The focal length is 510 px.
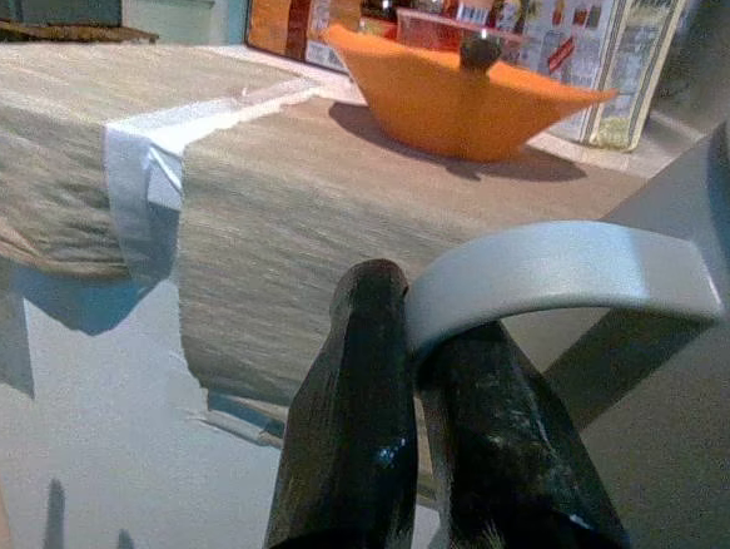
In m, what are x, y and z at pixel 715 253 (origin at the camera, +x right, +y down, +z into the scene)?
(0.048, -0.003, 0.068)

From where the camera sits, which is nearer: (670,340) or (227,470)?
(670,340)

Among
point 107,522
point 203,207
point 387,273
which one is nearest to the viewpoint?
point 387,273

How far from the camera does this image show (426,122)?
0.304 metres

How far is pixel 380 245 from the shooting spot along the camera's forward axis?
0.233 m

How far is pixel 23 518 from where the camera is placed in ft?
1.572

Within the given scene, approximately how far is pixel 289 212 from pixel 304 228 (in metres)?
0.010

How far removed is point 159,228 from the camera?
0.277 m

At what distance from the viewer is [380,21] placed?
548 mm

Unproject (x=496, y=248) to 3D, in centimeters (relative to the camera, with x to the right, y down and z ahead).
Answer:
(1.8, -0.3, 6.8)

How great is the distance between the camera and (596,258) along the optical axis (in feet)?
0.208

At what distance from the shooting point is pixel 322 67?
24.91 inches

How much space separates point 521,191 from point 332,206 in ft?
0.403

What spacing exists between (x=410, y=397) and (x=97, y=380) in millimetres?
370

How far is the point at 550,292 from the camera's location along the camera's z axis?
6.2cm

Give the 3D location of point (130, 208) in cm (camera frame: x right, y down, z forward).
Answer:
(-12.5, -3.5, 27.0)

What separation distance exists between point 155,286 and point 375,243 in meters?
0.159

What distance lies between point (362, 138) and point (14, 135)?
19.5 cm

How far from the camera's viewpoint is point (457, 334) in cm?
7.1

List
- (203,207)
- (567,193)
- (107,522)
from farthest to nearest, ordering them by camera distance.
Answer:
(107,522)
(567,193)
(203,207)

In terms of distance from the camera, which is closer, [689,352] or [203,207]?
[689,352]

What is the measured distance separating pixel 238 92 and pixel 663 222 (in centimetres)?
36.3

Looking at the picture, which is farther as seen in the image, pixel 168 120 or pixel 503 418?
pixel 168 120
